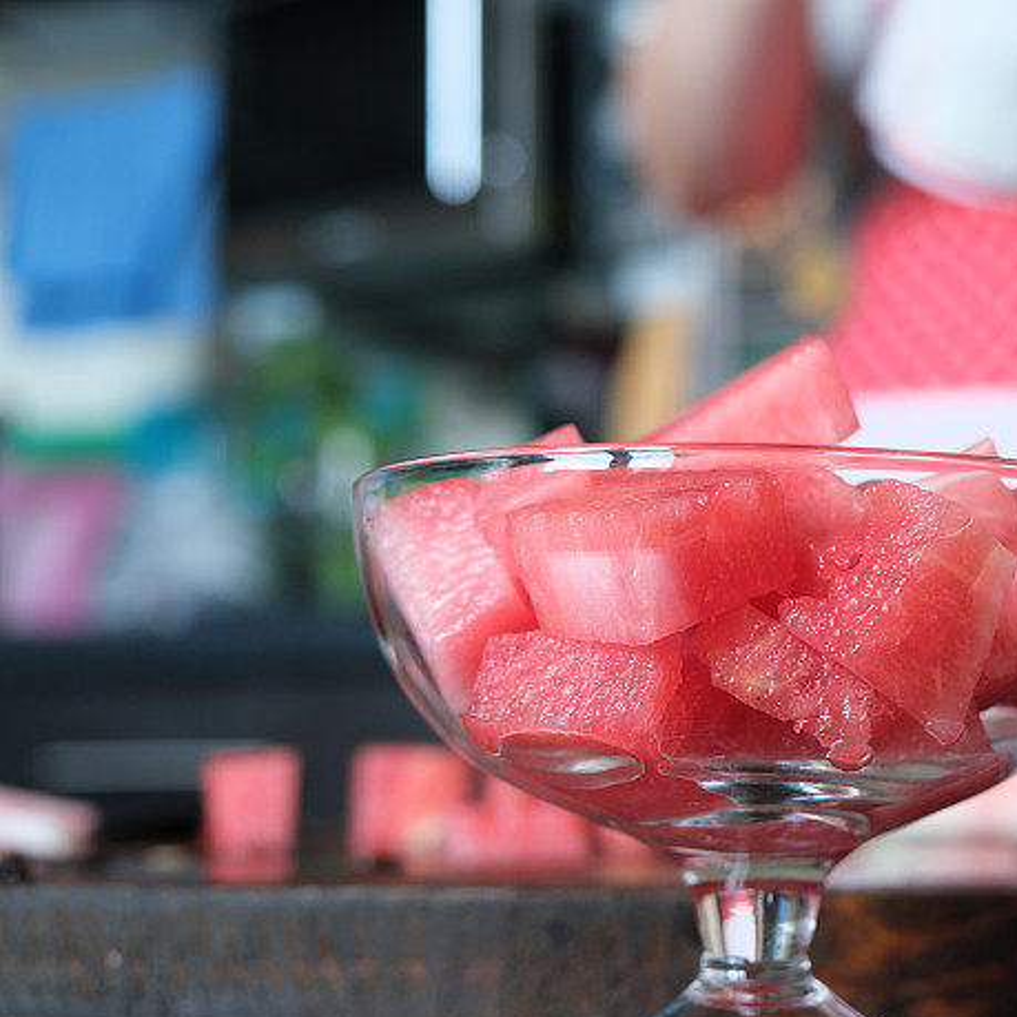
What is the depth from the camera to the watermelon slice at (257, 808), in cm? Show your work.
Edge pixels: (251, 747), (251, 857)
True span parallel to the image plane ≈ 2.6 cm
Apparent span = 857 - 747 = 110 px
Focal length ≈ 4540 px
Distance from the camera = focal length · true span / apparent span = 4540 · 2.6 / 110 = 107.3 cm
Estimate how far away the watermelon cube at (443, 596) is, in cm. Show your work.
Edge pixels: (377, 506), (465, 711)
True span parallel to the image plane ≈ 3.7 cm
Apparent span = √((465 - 377)² + (711 - 506)²) = 223 px
Distance from the camera = focal length · true span / apparent span = 4540 · 3.7 / 223 = 75.3 cm
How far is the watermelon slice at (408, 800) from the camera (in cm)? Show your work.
Edge pixels: (347, 791), (476, 791)
True span parallel to the image plane ≈ 3.0 cm
Apparent span = 476 - 347 = 129 px
Distance from the camera = focal length · true span / apparent span = 4540 · 3.0 / 129 = 105.6 cm
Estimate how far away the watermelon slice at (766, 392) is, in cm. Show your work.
Edge pixels: (644, 443), (826, 342)
True span parallel to the image plane ≈ 3.5 cm
Apparent span = √((826 - 644)² + (443 - 342)²) = 208 px
Distance from the camera = focal length · true span / apparent span = 4540 · 3.5 / 208 = 76.4 cm
